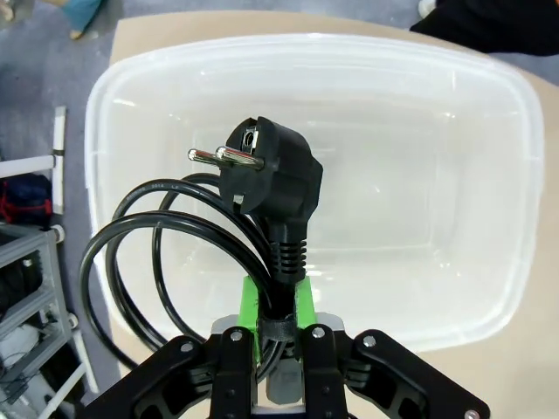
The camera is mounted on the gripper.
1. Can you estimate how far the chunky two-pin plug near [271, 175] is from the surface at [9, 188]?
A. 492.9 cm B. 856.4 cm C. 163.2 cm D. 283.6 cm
C
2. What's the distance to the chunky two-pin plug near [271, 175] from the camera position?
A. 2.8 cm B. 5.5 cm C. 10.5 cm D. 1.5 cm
C
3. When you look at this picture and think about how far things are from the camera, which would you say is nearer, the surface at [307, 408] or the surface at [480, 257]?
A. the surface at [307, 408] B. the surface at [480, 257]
A
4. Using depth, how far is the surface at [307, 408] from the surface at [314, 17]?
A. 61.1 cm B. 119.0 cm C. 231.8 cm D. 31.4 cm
D
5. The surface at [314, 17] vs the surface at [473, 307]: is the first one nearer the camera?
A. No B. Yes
A
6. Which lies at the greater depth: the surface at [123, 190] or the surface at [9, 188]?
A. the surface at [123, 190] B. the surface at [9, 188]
B
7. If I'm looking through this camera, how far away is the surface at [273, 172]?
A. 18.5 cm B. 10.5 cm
B
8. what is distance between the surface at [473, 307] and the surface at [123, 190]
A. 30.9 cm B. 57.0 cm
A
